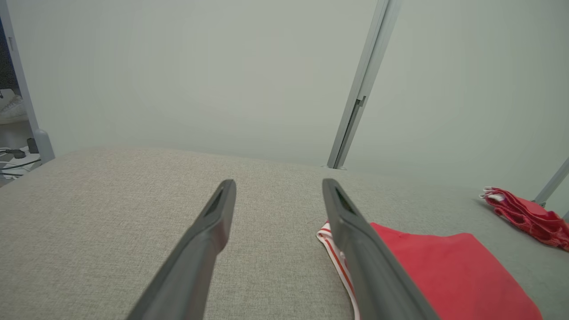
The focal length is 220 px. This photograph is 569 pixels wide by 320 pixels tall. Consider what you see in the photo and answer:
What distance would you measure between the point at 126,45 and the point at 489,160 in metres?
1.334

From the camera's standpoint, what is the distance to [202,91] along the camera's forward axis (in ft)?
2.153

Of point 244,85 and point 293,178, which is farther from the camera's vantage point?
point 244,85

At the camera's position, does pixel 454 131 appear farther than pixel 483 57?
Yes

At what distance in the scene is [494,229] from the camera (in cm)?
37.9

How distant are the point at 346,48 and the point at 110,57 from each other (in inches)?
26.55

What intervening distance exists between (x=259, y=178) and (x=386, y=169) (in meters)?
0.646

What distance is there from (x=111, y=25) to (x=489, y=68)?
1147 mm

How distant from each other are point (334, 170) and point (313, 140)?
30.9 centimetres

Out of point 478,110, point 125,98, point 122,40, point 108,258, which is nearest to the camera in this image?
point 108,258

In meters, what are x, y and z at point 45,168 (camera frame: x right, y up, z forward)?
(-0.379, 0.003, 0.324)

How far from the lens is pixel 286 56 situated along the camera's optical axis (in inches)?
24.95

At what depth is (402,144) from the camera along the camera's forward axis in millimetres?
807

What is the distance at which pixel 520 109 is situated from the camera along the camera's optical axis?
2.499ft

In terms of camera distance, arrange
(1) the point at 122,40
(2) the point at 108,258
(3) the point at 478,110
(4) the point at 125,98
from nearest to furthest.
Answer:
(2) the point at 108,258
(1) the point at 122,40
(4) the point at 125,98
(3) the point at 478,110

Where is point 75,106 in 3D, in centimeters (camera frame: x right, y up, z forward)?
(-64.0, 19.6, 63.5)

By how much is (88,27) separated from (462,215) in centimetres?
98.4

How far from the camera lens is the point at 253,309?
0.189 meters

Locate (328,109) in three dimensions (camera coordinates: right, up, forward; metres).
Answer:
(0.142, 0.200, 0.721)

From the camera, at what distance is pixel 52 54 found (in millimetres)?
561

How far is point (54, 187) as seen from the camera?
0.918ft

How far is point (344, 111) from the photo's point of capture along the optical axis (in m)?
0.730

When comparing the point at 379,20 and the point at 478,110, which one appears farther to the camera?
the point at 478,110
